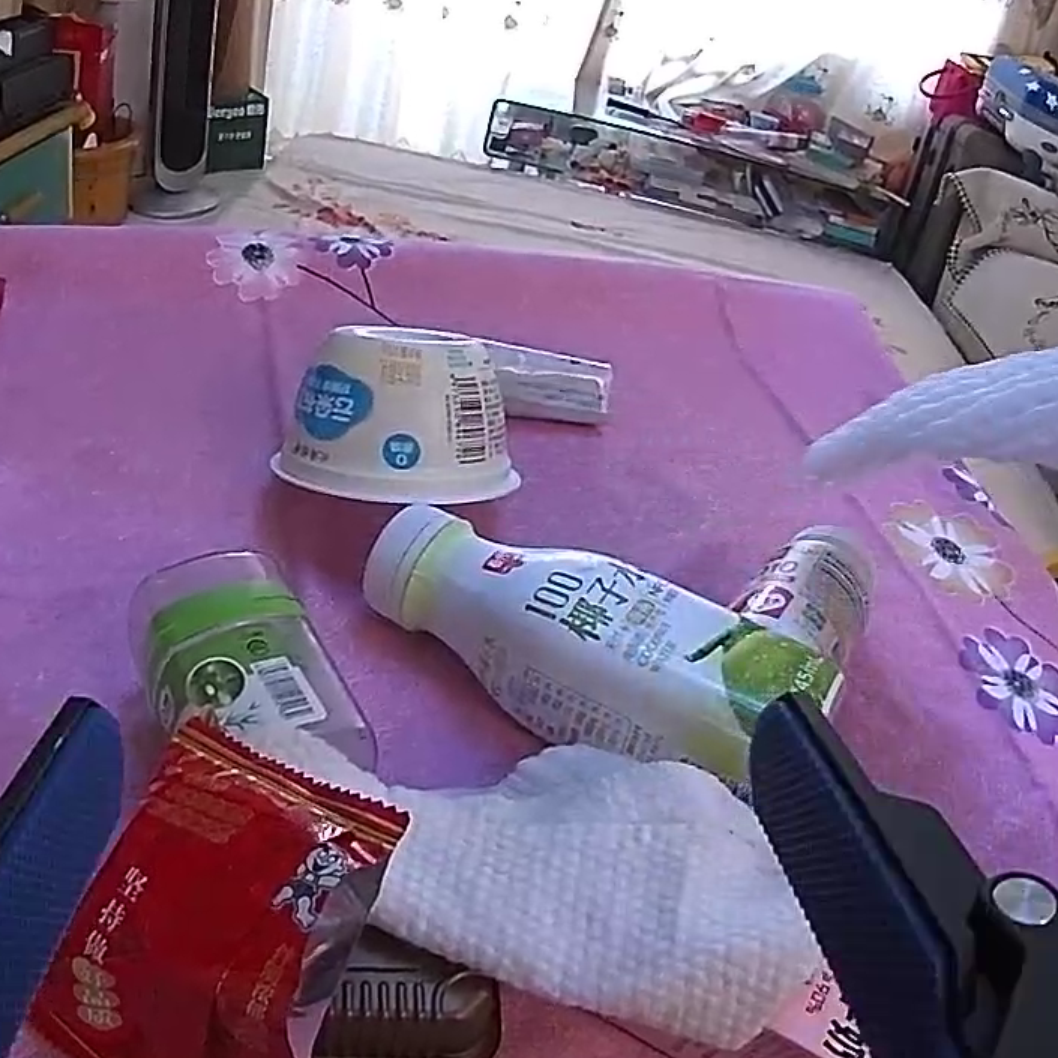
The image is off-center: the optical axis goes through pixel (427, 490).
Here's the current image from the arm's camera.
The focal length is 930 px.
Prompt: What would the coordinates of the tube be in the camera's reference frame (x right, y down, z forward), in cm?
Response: (6.1, -4.1, 42.3)

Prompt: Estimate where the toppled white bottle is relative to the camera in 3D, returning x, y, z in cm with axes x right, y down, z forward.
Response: (3.7, 4.6, 25.5)

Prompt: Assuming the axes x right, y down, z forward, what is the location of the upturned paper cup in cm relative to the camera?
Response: (-1.0, -1.7, 30.9)

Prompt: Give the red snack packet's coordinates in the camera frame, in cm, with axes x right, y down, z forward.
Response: (-3.9, 8.7, 15.5)

